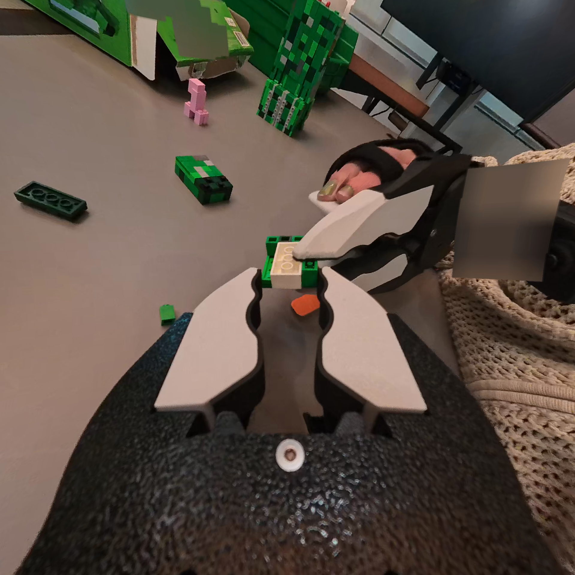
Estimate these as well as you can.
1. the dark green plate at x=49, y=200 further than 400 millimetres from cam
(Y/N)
N
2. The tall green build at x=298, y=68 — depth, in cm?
The distance between the lens and the tall green build at x=298, y=68 is 34.7 centimetres.
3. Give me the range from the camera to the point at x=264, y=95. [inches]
The range from the camera to the point at x=264, y=95 is 14.6 inches.
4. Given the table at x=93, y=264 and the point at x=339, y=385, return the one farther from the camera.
When the table at x=93, y=264 and the point at x=339, y=385 are compared by camera distance, the farther is the table at x=93, y=264.
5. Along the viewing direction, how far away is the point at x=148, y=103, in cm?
Measured from the camera, the point at x=148, y=103 is 28.3 centimetres away.
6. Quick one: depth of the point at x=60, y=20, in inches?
From the lens, the point at x=60, y=20 is about 11.4 inches away.
